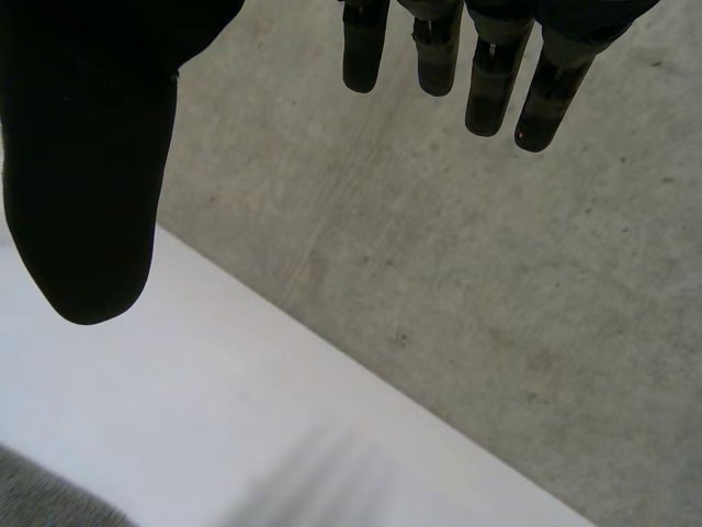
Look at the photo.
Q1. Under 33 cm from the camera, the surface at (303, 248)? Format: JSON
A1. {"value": false}

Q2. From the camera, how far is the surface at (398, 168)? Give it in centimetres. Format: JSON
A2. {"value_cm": 66.5}

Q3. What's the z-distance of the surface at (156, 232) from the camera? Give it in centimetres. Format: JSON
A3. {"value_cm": 79.2}

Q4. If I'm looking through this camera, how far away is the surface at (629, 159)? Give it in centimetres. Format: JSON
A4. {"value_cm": 55.6}

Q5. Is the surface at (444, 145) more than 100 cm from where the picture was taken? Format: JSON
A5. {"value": false}

